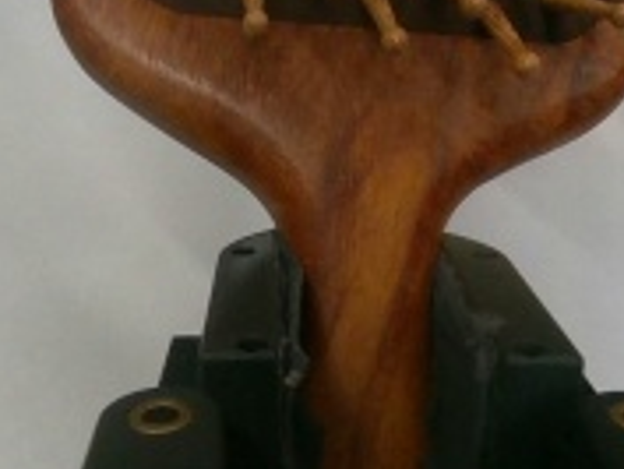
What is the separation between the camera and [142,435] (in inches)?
2.54

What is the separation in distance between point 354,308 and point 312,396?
0.011 metres

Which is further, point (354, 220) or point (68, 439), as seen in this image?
point (68, 439)

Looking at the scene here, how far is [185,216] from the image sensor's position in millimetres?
230

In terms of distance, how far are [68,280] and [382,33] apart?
0.155 meters

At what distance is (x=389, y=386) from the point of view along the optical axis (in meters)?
0.083

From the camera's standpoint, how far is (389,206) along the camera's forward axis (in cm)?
8.0

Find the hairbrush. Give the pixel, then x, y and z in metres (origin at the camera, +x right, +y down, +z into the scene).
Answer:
[364, 47], at (0.006, -0.020, 0.083)

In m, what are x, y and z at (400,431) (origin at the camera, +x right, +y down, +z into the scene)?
(0.009, 0.021, 0.082)

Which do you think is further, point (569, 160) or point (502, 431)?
point (569, 160)

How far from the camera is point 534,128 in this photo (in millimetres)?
85

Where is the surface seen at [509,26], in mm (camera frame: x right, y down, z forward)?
(21, -22, 82)

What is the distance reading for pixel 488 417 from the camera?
68 mm

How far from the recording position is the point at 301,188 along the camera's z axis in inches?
3.13

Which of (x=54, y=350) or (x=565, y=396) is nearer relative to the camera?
(x=565, y=396)

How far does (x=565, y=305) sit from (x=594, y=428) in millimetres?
180

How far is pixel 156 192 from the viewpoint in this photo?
23.2 cm

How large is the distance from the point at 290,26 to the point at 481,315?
0.036 metres
